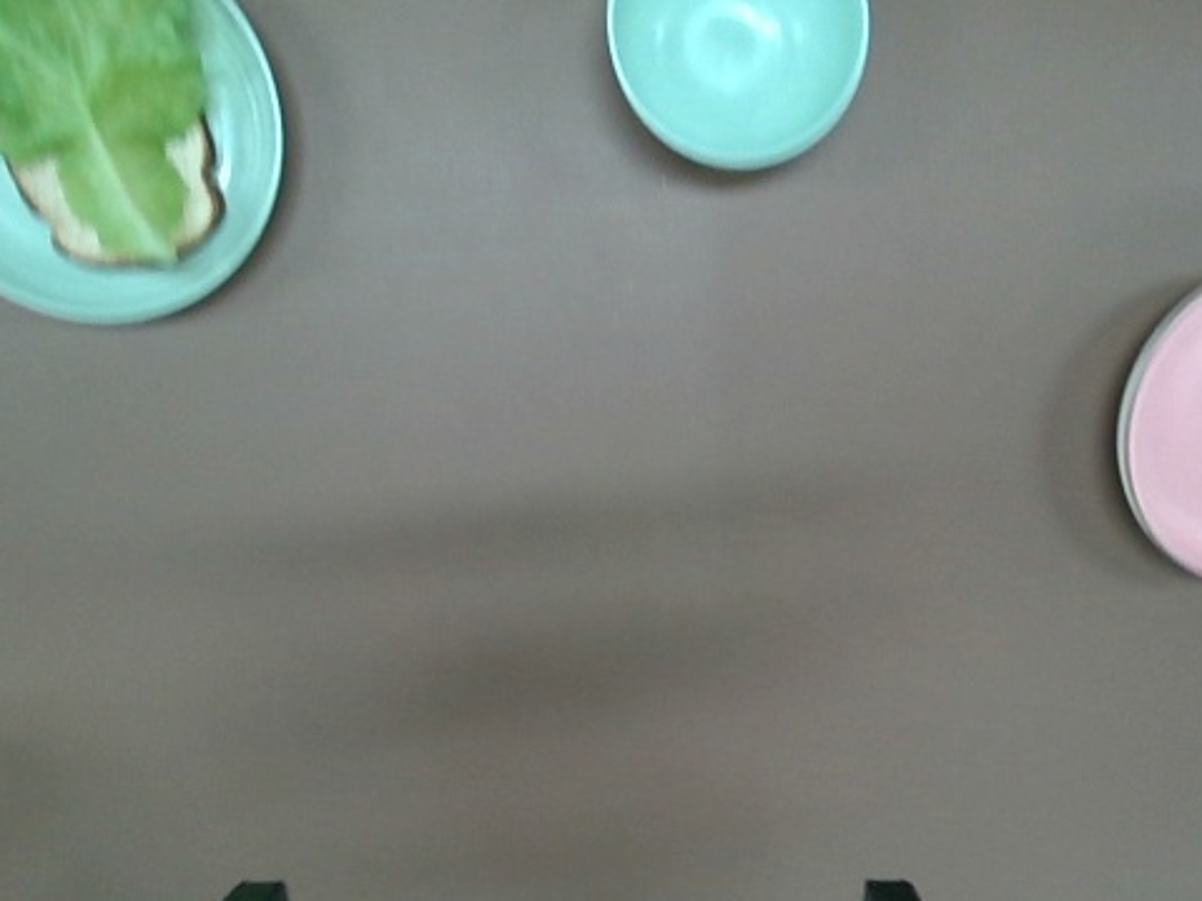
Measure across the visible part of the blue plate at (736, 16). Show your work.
True span ≈ 13.3 cm
Opposite edges: (611, 46), (866, 46)
Span in the image = 866 - 611 = 255 px
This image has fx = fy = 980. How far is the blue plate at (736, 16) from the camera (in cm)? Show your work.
Depth = focal length * true span / span in the image = 980 * 13.3 / 255 = 51.1 cm
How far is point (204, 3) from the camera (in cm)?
49.8
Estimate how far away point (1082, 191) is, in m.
0.574
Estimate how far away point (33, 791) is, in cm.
59.8
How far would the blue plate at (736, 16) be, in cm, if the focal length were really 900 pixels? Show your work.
Depth = focal length * true span / span in the image = 900 * 13.3 / 255 = 46.9 cm
